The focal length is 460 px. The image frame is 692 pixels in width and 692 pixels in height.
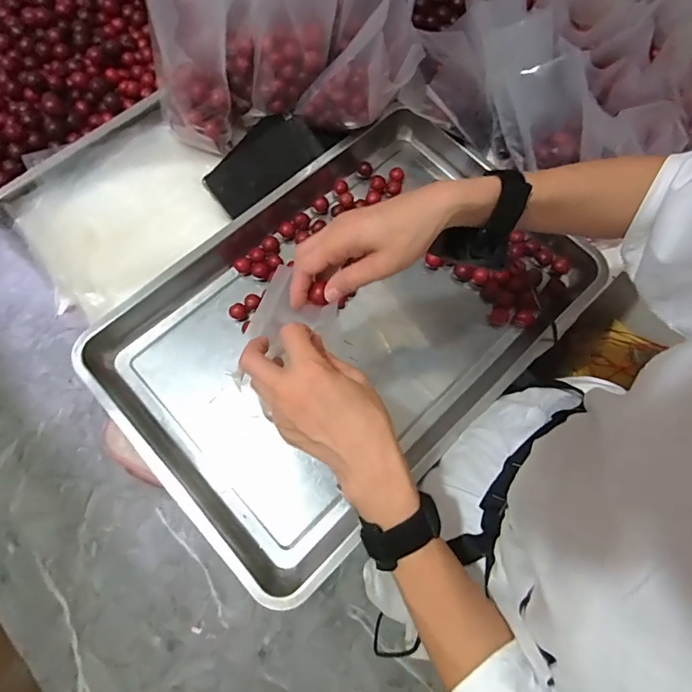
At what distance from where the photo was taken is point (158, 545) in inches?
56.46

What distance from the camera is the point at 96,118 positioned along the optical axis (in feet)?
2.205

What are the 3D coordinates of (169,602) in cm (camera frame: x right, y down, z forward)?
(-50.4, 73.1, 135.8)

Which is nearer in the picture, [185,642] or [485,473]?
[485,473]

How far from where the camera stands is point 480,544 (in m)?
0.419

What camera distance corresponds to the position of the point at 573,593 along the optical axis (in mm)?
237

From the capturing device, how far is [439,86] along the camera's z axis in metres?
0.609

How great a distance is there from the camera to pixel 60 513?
4.448ft

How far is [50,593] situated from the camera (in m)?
1.271

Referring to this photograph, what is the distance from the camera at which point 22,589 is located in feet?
4.147

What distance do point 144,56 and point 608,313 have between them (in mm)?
1216

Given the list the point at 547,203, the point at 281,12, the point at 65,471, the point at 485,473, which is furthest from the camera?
the point at 65,471

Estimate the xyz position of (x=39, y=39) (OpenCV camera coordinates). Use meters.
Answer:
(-0.450, -0.452, 0.664)

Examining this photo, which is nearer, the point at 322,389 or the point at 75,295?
the point at 322,389

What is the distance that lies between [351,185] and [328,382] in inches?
17.55

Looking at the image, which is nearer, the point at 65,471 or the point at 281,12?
the point at 281,12

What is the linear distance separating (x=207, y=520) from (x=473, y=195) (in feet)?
1.375

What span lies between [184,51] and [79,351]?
37.9 cm

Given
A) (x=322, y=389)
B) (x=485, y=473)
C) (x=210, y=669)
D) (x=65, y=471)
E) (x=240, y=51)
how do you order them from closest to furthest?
1. (x=322, y=389)
2. (x=485, y=473)
3. (x=240, y=51)
4. (x=210, y=669)
5. (x=65, y=471)

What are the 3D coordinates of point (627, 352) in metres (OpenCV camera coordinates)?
(0.728, 0.014, 1.206)

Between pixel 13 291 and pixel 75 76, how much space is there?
1.215 meters

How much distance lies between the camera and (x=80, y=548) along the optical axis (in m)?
1.335

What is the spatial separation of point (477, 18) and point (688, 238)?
16.62 inches
